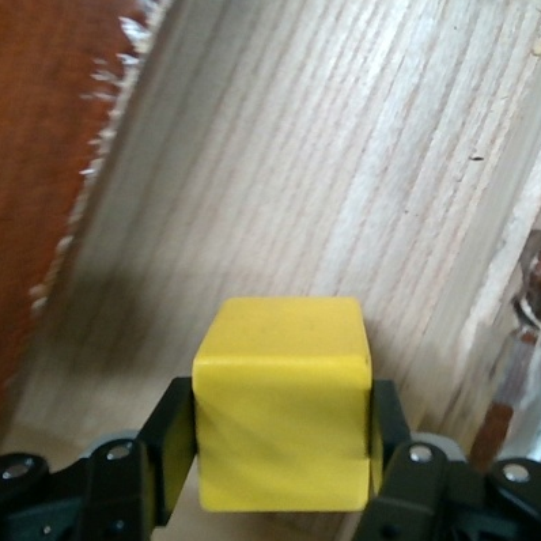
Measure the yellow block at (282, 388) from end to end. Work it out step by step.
Actual span ≈ 6.6 cm
Opposite edges: (282, 298), (282, 510)
Span in pixels = 510 - 298 = 212 px
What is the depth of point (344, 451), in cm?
14.7
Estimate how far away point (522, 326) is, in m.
0.18
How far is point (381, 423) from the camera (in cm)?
12.9
